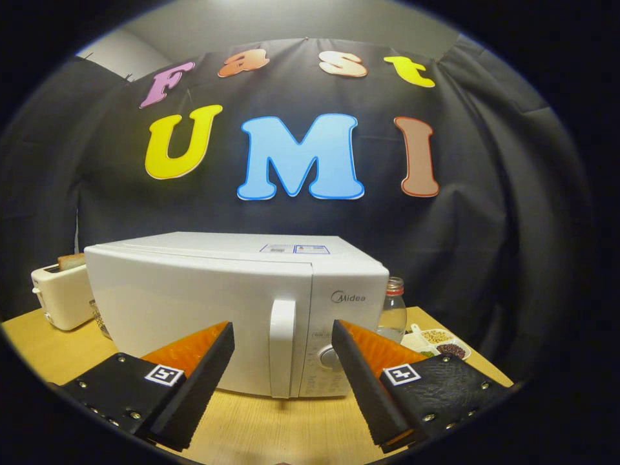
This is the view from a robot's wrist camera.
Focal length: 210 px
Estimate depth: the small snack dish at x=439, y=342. From the viewpoint of this photo, the small snack dish at x=439, y=342 is 0.327 metres away.
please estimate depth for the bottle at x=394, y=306 Relative to the camera, the bottle at x=394, y=306 sits at a depth of 0.221 metres.
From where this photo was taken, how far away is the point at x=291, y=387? The distance between the lens and the point at x=291, y=387 is 0.188 metres.
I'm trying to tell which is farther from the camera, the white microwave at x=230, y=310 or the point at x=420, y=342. Between the point at x=420, y=342 and the white microwave at x=230, y=310, the one that lies farther from the camera is the point at x=420, y=342.
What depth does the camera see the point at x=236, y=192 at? The range from the camera to the point at x=236, y=192 is 0.562 metres.
